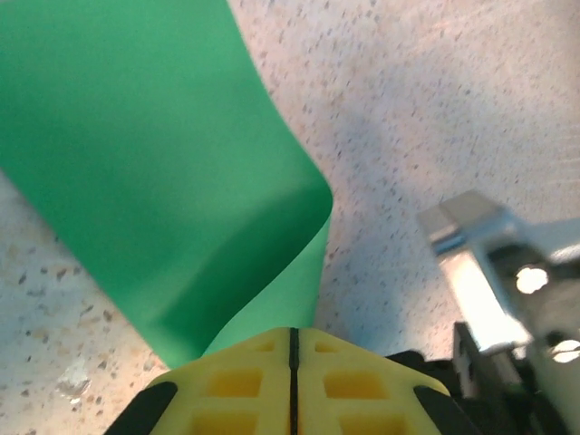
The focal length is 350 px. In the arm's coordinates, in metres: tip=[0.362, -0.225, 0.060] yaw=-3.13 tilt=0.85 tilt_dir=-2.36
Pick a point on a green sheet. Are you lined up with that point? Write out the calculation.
Green sheet: pixel (148, 142)
Spot straight below the gripper: (213, 317)
Offset right in the image ≈ -0.026 m
Offset up in the image ≈ 0.061 m
Image right, in the arm's axes = (cos(yaw), sin(yaw)) = (cos(-3.13), sin(-3.13)) = (-1.000, -0.012)
Image up, in the arm's axes = (-sin(yaw), cos(yaw)) = (0.012, -1.000)
Move = offset right × image right + offset up × image up = -0.026 × (-1.000, -0.012) + 0.061 × (0.012, -1.000) = (0.027, -0.061) m
Target = tip + move = (0.362, -0.225) + (0.027, -0.061) = (0.389, -0.286) m
Distance to move = √(0.027² + (-0.061)²) = 0.067 m
Lined up (within 0.02 m)? 0.067 ≥ 0.02, so no
